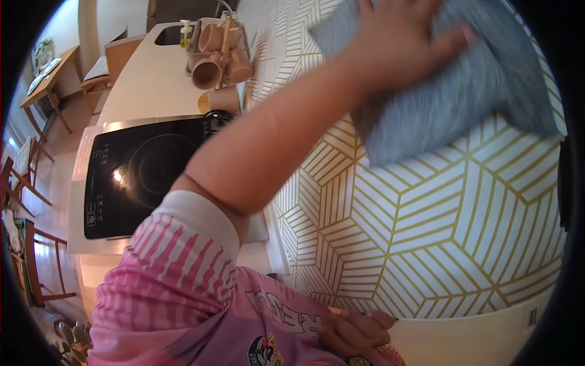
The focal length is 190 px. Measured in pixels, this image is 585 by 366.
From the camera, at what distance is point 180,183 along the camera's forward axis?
0.183 m

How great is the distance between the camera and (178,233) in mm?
129

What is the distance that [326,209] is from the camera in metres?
0.264

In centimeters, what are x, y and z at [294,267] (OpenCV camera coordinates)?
(1.6, 18.0, 37.4)

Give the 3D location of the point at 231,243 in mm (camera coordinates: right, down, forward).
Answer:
(-54, 58, 169)

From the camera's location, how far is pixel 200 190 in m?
0.179

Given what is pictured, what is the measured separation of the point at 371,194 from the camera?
188 millimetres

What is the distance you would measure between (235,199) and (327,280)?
20.7cm

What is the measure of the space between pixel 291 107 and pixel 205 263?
0.465 feet

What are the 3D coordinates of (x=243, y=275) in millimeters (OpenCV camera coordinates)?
(-66, 137, 251)

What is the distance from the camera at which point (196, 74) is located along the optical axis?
0.418m

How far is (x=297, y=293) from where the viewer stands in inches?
11.03

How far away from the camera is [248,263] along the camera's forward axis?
454mm

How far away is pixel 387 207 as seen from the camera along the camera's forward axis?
0.170 meters

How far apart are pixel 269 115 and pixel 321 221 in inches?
7.33
